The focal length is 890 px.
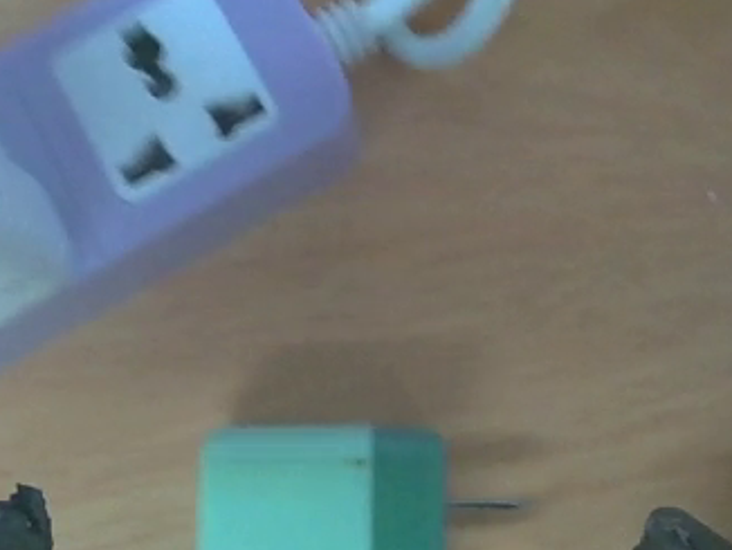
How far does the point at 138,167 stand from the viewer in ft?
0.535

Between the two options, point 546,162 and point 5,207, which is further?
point 546,162

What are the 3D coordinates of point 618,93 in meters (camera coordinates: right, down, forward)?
(0.055, -0.040, 0.194)

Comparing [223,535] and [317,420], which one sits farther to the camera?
[317,420]

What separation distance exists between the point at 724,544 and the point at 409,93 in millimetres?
132

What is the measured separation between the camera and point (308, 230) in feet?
0.627

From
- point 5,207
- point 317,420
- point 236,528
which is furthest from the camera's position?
point 317,420

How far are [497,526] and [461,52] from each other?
97mm

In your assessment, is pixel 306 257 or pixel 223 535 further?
pixel 306 257

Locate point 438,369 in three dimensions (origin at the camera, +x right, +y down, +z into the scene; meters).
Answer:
(0.015, 0.020, 0.186)

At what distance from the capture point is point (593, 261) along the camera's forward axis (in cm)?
18.9

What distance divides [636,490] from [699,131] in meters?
0.077

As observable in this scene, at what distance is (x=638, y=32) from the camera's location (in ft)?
0.642

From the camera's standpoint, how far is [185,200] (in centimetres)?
16.2

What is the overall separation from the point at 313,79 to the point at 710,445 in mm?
109

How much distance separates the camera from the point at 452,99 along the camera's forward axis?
19.4 cm

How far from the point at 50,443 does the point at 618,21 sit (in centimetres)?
15.4

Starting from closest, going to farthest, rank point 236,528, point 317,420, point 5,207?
point 5,207, point 236,528, point 317,420

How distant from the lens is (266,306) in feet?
0.620

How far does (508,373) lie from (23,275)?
0.322 feet

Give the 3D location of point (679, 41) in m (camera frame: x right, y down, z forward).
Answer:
(0.069, -0.052, 0.195)

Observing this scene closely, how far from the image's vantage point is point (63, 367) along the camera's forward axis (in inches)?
7.40

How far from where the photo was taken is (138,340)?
0.189m
